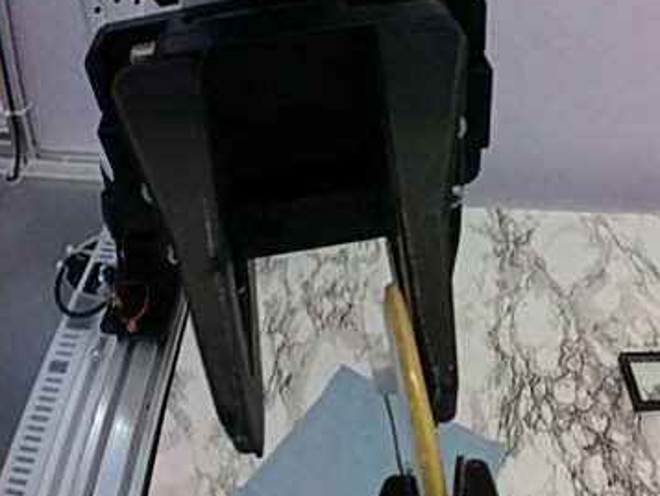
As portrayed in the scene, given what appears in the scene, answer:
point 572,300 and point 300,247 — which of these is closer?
point 300,247

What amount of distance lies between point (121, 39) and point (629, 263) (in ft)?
2.298

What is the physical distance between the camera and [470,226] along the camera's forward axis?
2.483 feet

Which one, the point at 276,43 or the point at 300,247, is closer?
the point at 276,43

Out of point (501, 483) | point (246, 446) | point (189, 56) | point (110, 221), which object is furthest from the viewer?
point (110, 221)

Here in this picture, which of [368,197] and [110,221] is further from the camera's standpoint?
[110,221]

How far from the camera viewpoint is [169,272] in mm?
639

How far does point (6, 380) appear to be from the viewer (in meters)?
0.552

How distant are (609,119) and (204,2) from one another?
0.753m

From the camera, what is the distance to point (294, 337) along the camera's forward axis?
2.018 ft

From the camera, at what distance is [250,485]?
0.487m

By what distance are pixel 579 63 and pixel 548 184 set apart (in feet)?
0.600

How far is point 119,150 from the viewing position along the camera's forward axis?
0.521ft

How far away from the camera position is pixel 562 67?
735 millimetres

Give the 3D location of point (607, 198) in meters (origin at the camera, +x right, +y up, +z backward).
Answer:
(0.399, 0.066, -0.858)

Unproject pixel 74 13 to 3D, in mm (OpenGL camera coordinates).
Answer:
(-325, 280, -716)

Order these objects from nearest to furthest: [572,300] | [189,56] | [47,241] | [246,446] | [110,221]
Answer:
1. [246,446]
2. [189,56]
3. [110,221]
4. [572,300]
5. [47,241]

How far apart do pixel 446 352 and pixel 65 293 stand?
61.6 cm

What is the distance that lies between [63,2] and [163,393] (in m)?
0.485

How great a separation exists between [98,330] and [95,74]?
1.684ft

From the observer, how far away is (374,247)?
0.726 metres

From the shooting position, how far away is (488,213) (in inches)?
30.78

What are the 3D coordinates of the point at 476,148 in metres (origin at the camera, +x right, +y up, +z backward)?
(0.041, 0.028, -0.174)
